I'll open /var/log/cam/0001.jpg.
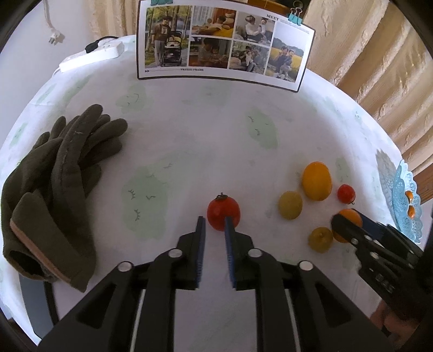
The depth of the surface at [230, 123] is 20.0cm.
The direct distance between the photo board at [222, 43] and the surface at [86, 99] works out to 23.1cm.
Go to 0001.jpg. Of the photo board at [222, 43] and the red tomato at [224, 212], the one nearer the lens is the red tomato.
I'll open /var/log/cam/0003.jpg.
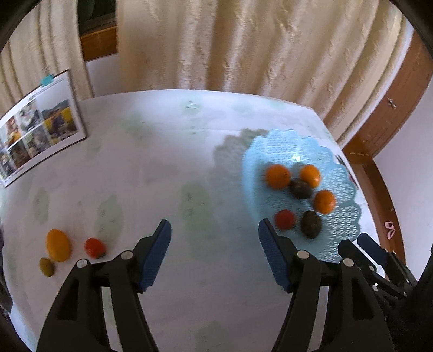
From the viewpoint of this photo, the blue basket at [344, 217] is 20.8cm away.
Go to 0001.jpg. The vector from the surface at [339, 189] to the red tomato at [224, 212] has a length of 17.2cm.
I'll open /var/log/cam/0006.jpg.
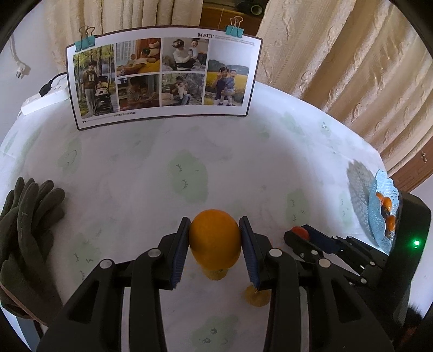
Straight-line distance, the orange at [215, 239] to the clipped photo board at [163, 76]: 21.8cm.
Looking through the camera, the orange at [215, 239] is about 10.2cm away.
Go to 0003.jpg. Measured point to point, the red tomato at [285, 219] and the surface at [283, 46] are 51.5cm apart.
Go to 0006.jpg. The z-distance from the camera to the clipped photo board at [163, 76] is 19.4cm.
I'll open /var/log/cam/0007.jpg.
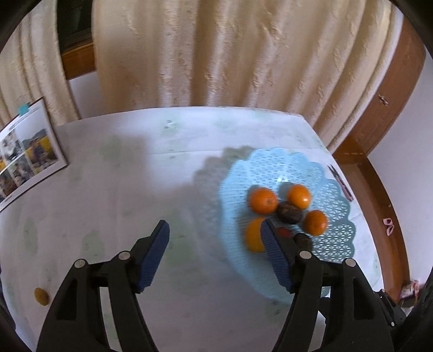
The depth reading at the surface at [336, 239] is 19.2cm.
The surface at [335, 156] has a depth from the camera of 133.1cm.
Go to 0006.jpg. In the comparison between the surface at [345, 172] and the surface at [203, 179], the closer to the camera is the surface at [203, 179].
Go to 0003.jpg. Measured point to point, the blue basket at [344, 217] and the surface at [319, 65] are 60.0cm apart.
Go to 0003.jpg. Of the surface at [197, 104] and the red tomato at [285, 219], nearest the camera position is the red tomato at [285, 219].
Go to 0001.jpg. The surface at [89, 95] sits 19.0cm from the camera.
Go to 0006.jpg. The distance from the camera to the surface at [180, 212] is 17.7cm.
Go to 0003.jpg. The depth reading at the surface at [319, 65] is 44.8cm.
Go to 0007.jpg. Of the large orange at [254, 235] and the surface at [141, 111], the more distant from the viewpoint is the surface at [141, 111].
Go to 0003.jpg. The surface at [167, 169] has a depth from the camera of 23.9cm.
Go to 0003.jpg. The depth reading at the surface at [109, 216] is 18.8cm.
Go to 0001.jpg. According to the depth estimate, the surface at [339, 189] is 18.2cm from the camera.
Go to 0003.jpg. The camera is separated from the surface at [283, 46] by 36.7cm.
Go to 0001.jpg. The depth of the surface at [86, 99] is 18.5cm.
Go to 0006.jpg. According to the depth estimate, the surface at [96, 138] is 19.8cm from the camera.
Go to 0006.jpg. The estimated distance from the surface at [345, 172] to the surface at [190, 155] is 31.8cm.
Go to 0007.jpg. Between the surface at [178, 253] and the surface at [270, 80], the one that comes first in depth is the surface at [178, 253].
